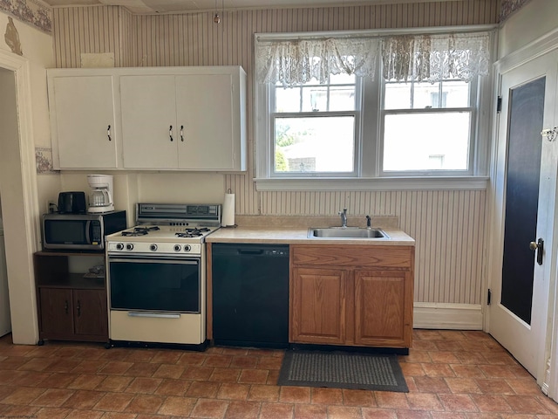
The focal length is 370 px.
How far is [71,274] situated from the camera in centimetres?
330

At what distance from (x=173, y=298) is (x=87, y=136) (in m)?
1.53

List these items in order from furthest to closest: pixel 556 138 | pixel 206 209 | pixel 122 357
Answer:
pixel 206 209 → pixel 122 357 → pixel 556 138

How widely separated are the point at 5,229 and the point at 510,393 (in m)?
3.80

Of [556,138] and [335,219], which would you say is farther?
[335,219]

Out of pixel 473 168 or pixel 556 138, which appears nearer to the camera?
pixel 556 138

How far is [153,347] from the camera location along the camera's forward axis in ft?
9.48

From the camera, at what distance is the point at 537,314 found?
243 centimetres

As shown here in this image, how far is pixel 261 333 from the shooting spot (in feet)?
9.28

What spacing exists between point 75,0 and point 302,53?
6.20 feet

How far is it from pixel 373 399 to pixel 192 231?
1.78m

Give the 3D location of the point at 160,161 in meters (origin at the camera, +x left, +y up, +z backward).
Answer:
(0.98, 0.40, -3.07)

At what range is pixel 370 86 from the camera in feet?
10.3

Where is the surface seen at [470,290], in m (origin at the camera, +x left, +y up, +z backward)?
(-1.68, -0.71, -3.23)

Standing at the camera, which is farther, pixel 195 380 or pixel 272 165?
pixel 272 165

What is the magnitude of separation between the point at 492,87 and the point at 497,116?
259 mm

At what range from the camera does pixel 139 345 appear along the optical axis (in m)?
2.90

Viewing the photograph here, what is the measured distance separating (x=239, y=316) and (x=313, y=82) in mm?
2066

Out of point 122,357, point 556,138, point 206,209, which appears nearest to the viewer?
point 556,138

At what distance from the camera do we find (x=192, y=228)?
3207 mm

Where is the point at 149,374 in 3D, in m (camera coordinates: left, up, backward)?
(0.89, -1.13, -2.54)

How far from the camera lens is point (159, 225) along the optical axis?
3.32 m

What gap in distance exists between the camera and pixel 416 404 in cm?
219
